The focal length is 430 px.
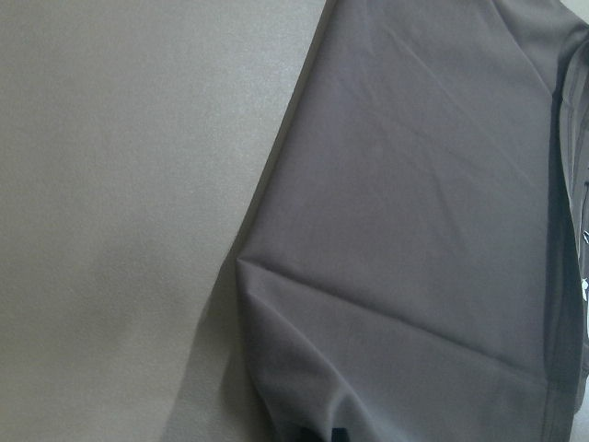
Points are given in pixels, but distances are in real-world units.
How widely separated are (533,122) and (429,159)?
16.3 centimetres

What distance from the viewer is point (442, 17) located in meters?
0.310

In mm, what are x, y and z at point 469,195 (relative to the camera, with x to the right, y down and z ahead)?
(126, -20, 310)

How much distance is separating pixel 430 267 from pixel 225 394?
0.507 feet

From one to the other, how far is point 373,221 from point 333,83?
0.265 feet

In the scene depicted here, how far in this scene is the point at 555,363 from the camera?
0.360 metres

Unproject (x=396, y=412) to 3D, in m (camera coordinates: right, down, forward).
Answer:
(0.058, 0.108, 0.243)

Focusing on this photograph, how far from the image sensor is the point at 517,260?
341 mm

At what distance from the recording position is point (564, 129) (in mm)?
418

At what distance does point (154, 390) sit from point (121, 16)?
5.90 inches

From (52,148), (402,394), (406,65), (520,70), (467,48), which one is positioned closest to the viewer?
(52,148)

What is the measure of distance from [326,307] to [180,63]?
0.135m

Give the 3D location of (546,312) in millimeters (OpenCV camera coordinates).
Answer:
(212, 75, 360)

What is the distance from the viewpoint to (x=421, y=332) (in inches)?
10.37

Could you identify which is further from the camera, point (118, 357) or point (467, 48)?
point (467, 48)

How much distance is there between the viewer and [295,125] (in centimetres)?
22.0

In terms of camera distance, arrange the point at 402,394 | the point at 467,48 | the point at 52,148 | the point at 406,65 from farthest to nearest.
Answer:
the point at 467,48
the point at 406,65
the point at 402,394
the point at 52,148

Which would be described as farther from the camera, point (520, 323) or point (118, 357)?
point (520, 323)

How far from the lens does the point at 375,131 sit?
25.6 centimetres

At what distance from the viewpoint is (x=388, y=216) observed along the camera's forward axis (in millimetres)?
255

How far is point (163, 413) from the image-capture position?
0.167 m

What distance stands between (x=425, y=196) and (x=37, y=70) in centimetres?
22.1
